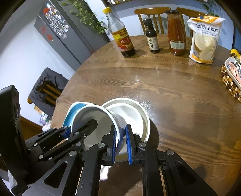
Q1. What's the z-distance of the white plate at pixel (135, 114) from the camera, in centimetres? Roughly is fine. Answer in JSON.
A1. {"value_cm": 19}

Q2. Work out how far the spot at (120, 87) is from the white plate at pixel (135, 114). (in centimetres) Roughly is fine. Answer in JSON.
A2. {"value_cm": 15}

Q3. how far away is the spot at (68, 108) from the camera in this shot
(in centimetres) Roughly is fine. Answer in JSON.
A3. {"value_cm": 39}

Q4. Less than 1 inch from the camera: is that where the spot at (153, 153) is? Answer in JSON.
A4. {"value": false}

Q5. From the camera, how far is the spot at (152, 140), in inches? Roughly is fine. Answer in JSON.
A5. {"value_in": 8}

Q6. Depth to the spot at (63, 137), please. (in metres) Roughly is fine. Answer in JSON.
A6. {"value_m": 0.12}

